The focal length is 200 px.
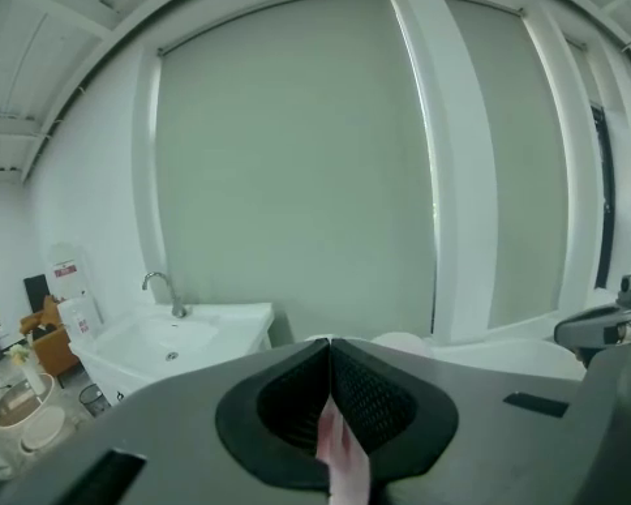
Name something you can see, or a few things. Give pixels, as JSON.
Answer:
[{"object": "pale window blind", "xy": [287, 165]}]

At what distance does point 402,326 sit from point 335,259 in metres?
0.542

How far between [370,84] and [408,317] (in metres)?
1.256

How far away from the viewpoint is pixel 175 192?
1.062m

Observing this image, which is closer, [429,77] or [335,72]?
[429,77]

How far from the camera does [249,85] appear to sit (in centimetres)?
87.4

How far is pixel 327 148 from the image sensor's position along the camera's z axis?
88.9 cm

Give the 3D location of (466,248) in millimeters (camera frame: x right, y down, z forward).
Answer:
(641, -13, 713)

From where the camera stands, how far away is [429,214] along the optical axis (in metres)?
0.877

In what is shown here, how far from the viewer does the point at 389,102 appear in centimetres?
79.4

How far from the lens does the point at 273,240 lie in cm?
101.9

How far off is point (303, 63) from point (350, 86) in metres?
0.302

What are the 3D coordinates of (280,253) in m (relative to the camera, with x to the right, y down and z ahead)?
(-0.181, 0.007, 1.026)

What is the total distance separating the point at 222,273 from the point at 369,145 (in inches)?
41.65

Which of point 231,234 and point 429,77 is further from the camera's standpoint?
point 231,234

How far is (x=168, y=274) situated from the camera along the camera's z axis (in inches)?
46.39

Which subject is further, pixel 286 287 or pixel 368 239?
pixel 286 287

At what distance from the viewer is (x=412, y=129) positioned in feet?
2.643
